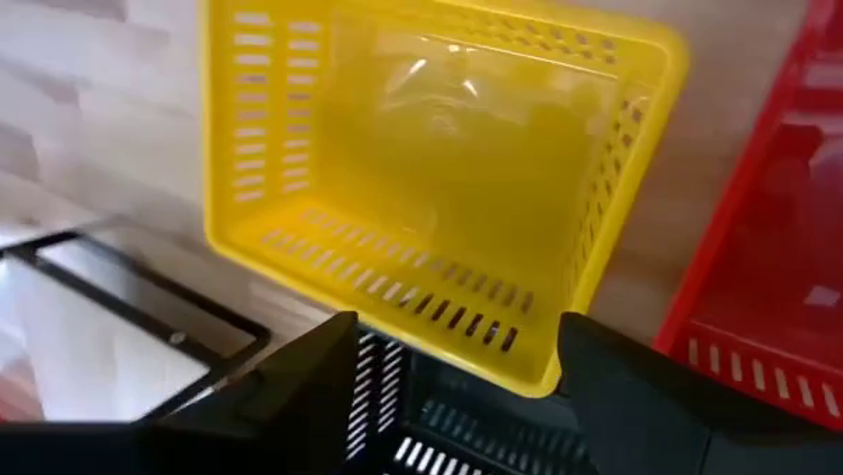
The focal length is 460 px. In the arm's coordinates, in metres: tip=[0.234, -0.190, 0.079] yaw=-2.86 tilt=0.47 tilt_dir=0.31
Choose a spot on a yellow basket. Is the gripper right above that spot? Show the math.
Yellow basket: pixel (432, 131)
Spot straight below the gripper: (549, 233)
Offset right in the image ≈ -0.052 m
Offset up in the image ≈ 0.038 m
Image right, in the arm's axes = (cos(yaw), sin(yaw)) = (cos(-2.86), sin(-2.86)) = (-0.961, -0.278)
Image up, in the arm's axes = (-sin(yaw), cos(yaw)) = (0.278, -0.961)
Move = offset right × image right + offset up × image up = -0.052 × (-0.961, -0.278) + 0.038 × (0.278, -0.961) = (0.061, -0.022) m
New position = tip + move = (0.234, -0.190) + (0.061, -0.022) = (0.295, -0.212) m
Length of the move = √(0.061² + (-0.022)²) = 0.065 m
Lined up (within 0.02 m)? 0.065 ≥ 0.02, so no
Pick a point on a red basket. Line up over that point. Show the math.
Red basket: pixel (768, 320)
Spot straight below the gripper: (549, 233)
Offset right in the image ≈ 0.078 m
Offset up in the image ≈ -0.021 m
Image right, in the arm's axes = (cos(yaw), sin(yaw)) = (cos(-2.86), sin(-2.86)) = (-0.961, -0.278)
Image up, in the arm's axes = (-sin(yaw), cos(yaw)) = (0.278, -0.961)
Move = offset right × image right + offset up × image up = 0.078 × (-0.961, -0.278) + (-0.021) × (0.278, -0.961) = (-0.081, -0.002) m
New position = tip + move = (0.234, -0.190) + (-0.081, -0.002) = (0.153, -0.192) m
Length of the move = √((-0.081)² + (-0.002)²) = 0.081 m
Lined up before moving (within 0.02 m)? 0.081 ≥ 0.02, so no
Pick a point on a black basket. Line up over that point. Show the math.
Black basket: pixel (454, 442)
Spot straight below the gripper: (549, 233)
Offset right in the image ≈ -0.034 m
Offset up in the image ≈ -0.112 m
Image right, in the arm's axes = (cos(yaw), sin(yaw)) = (cos(-2.86), sin(-2.86)) = (-0.961, -0.278)
Image up, in the arm's axes = (-sin(yaw), cos(yaw)) = (0.278, -0.961)
Move = offset right × image right + offset up × image up = -0.034 × (-0.961, -0.278) + (-0.112) × (0.278, -0.961) = (0.002, 0.117) m
New position = tip + move = (0.234, -0.190) + (0.002, 0.117) = (0.236, -0.073) m
Length of the move = √(0.002² + 0.117²) = 0.117 m
Lined up before moving (within 0.02 m)? 0.117 ≥ 0.02, so no
